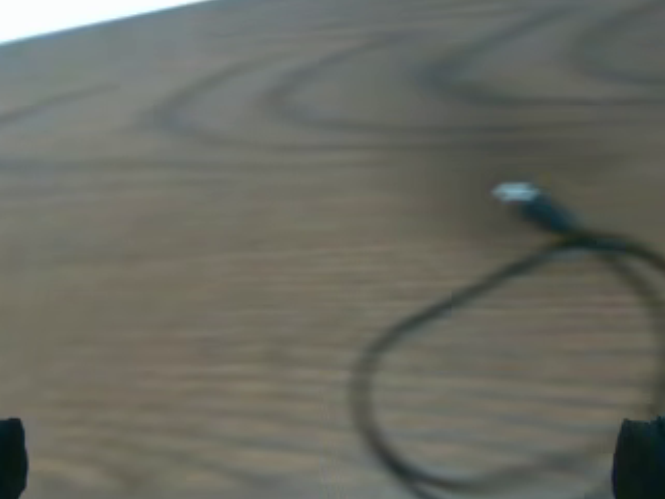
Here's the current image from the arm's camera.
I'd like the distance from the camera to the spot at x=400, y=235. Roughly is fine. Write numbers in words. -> forty-one centimetres
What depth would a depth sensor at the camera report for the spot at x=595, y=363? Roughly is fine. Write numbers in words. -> thirty-six centimetres
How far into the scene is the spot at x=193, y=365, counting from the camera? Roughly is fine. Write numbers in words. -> forty-two centimetres
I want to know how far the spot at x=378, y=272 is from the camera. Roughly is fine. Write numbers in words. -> forty-one centimetres
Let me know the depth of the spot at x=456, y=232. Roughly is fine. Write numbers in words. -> forty centimetres
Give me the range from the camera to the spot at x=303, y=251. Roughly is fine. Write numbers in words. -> forty-two centimetres
